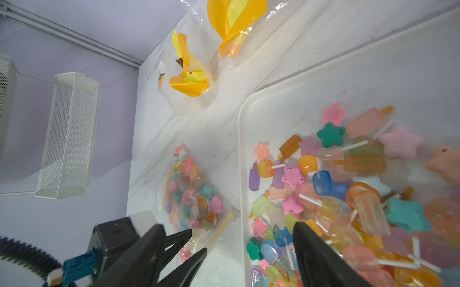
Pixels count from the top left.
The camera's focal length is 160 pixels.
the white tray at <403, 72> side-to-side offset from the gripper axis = 14.5 cm right.
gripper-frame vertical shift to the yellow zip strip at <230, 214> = 12.0 cm down.
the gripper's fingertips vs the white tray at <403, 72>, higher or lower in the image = Lower.
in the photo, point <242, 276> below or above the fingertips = Below.
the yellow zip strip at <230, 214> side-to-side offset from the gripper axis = 0.5 cm right.
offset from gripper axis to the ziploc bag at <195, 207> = 5.7 cm left; 14.1 cm down.
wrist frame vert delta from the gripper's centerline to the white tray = 7.5 cm up.
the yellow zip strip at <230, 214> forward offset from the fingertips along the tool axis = 11.3 cm.
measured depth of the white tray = 13.3 cm.
